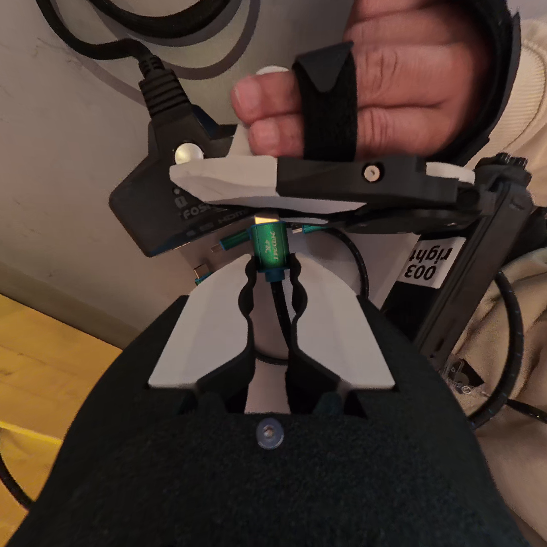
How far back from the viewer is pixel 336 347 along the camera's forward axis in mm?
72

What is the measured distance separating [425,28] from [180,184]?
12.0cm

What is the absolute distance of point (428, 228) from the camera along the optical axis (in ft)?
0.428

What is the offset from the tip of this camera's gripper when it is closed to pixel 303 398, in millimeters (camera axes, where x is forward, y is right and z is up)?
(128, 37, -158)

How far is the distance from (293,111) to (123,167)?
162 millimetres

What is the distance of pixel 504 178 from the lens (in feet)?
0.383

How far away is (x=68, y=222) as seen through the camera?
0.194 metres

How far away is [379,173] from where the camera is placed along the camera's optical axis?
87 millimetres

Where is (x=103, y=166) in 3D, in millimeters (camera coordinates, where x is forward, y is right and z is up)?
(185, -137, 86)

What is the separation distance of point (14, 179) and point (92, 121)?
7.8 centimetres

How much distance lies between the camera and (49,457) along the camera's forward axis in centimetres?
26.3

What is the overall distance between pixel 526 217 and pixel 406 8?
11.0cm

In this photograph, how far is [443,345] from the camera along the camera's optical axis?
119 mm

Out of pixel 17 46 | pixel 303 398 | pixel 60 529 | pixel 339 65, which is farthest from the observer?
pixel 303 398

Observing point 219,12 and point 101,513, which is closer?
point 101,513

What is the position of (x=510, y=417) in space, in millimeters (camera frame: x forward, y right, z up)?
(291, 301, -183)

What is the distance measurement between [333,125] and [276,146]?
0.075 feet

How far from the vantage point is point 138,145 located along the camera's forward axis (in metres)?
0.184

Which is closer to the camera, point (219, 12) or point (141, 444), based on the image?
point (141, 444)

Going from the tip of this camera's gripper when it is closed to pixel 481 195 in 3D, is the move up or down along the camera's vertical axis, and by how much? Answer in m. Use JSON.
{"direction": "up", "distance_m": 0.023}

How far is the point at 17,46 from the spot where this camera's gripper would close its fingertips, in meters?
0.227

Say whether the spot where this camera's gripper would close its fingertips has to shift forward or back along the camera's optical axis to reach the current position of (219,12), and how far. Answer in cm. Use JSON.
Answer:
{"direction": "forward", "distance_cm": 1.8}

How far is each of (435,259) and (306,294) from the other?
0.088m

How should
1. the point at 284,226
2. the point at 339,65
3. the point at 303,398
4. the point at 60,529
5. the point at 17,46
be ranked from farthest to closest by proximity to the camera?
the point at 303,398
the point at 17,46
the point at 284,226
the point at 339,65
the point at 60,529

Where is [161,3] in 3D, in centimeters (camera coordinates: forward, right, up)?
(16.0, -7.8, 18.8)

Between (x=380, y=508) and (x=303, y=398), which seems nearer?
(x=380, y=508)

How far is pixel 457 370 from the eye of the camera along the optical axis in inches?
11.84
